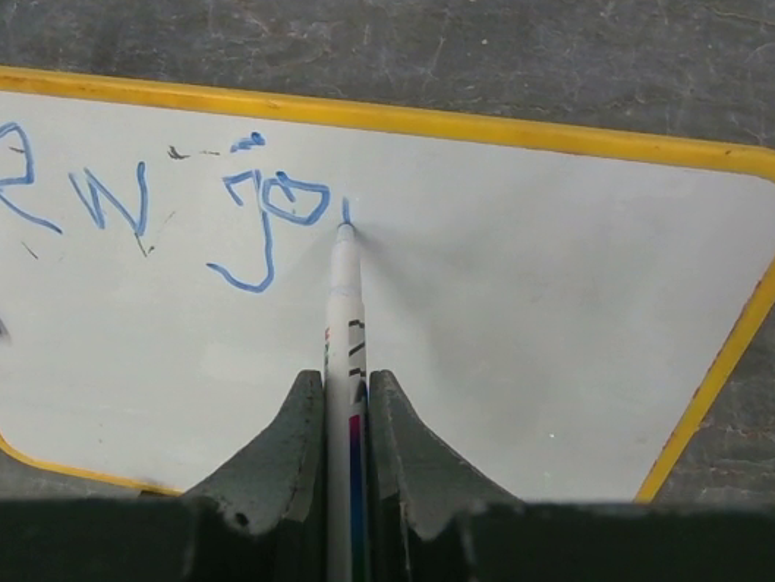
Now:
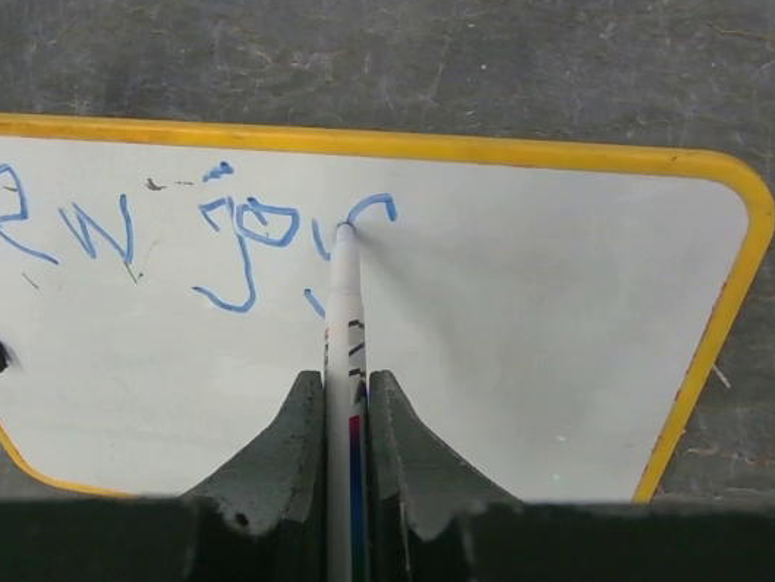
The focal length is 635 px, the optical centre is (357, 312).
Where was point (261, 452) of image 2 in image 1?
on the gripper
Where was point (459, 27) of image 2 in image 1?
[460, 1]
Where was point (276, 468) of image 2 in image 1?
on the gripper
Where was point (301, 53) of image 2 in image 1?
[298, 22]
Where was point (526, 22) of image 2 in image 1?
out of view
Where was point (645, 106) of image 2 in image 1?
[643, 85]
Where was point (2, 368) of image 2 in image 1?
out of view
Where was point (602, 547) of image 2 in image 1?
on the gripper
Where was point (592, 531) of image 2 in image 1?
on the gripper
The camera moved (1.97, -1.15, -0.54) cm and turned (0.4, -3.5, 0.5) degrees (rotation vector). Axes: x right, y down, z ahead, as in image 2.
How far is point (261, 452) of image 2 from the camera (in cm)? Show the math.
In image 1: it moves with the camera, so can't triangulate
Depth by eye: about 9.5 cm
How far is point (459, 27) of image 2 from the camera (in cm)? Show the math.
In image 1: (460, 1)
Lens distortion: small
Corrected for the turn = (460, 1) rotated by (-0.4, 3.5, -0.5) degrees = (497, 2)
Parallax in x = 497 - 459 = 38 px
Pixels from centre = 497 - 357 = 140 px
Depth = (focal length * move right - pixels from centre * move ahead) / parallax = (635 * 1.97 - 140 * (-0.54)) / 38 = (1250.95 - (-75.6)) / 38 = 1326.55 / 38 = 34.9 cm
